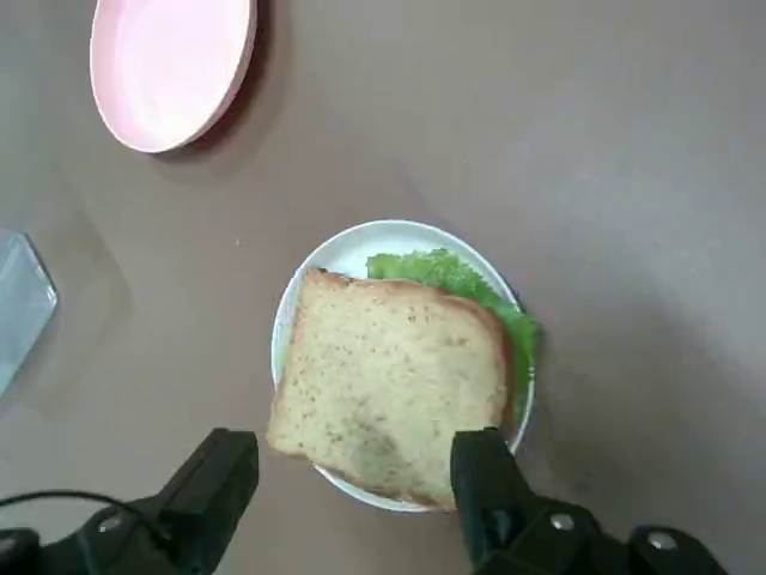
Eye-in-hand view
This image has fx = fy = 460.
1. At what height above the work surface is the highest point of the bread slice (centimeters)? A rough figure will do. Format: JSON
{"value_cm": 7}
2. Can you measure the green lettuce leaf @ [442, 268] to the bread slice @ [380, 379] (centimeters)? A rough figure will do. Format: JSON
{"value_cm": 8}
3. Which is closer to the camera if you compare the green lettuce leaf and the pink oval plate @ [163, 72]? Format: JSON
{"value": "green lettuce leaf"}
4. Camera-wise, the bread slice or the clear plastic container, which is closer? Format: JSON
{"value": "bread slice"}
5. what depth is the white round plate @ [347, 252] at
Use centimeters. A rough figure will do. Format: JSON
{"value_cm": 32}
